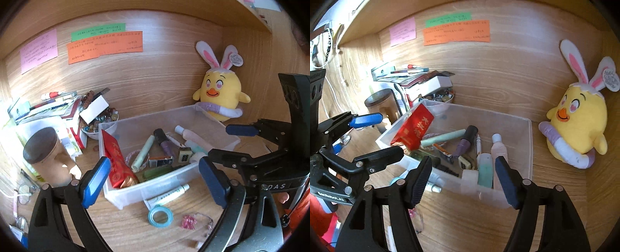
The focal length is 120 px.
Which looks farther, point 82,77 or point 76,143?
point 82,77

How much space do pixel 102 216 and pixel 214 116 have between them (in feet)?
1.281

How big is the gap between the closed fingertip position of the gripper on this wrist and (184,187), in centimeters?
11.4

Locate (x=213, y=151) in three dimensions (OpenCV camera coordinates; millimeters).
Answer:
(72, 31, 131)

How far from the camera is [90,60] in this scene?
0.812 ft

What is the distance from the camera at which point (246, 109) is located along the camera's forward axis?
334mm

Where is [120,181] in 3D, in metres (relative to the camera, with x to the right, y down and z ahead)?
(-0.050, 0.082, 0.154)

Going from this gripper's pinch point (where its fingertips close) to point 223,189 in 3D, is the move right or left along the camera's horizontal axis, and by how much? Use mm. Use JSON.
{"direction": "right", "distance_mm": 46}

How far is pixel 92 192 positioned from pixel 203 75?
0.471 m

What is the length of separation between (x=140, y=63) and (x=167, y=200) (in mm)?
339

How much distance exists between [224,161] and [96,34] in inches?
14.62

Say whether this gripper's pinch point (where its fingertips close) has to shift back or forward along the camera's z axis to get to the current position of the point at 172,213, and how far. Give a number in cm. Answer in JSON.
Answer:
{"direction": "forward", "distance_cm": 2.3}

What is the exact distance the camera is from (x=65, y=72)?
0.231 meters

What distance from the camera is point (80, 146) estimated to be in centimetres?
25.5

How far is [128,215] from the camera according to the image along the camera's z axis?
0.159 metres

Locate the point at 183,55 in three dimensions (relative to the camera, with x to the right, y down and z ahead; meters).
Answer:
(0.094, -0.229, 0.332)

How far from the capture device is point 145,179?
186 millimetres

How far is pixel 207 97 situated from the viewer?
34.7 cm

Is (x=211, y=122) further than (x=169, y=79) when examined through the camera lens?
No

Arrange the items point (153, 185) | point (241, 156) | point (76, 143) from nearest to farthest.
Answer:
point (241, 156), point (153, 185), point (76, 143)

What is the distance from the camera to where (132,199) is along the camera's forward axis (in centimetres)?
16.2

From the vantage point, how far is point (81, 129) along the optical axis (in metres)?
0.262

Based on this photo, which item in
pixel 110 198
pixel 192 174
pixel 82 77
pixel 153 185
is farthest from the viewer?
pixel 82 77

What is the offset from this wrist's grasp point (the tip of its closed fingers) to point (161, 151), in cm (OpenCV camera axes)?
(1.5, 2.7, 14.7)

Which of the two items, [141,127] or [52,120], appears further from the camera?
[141,127]

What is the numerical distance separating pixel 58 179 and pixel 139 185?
0.540 ft

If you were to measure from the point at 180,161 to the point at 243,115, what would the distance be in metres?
0.316
